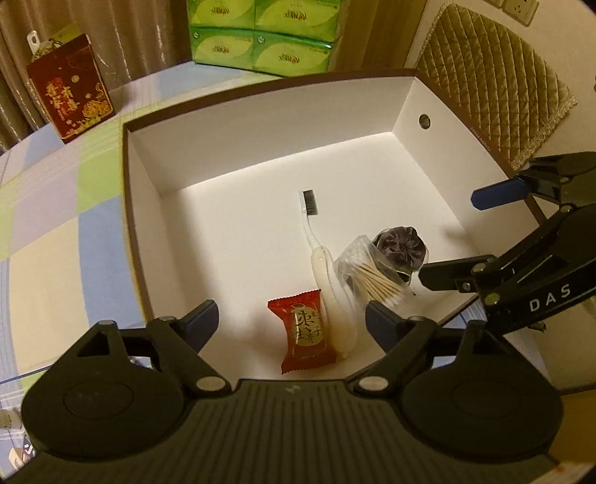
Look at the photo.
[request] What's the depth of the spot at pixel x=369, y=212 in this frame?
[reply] About 30.8 centimeters.
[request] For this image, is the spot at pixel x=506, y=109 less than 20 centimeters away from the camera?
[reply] No.
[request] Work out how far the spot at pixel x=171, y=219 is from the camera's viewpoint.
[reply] About 28.1 centimeters.
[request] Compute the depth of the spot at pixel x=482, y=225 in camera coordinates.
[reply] About 27.7 centimeters.
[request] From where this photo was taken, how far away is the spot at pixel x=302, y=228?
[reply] About 29.2 centimeters.
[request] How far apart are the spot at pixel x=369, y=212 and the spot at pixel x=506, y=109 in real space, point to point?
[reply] About 52.2 centimeters.
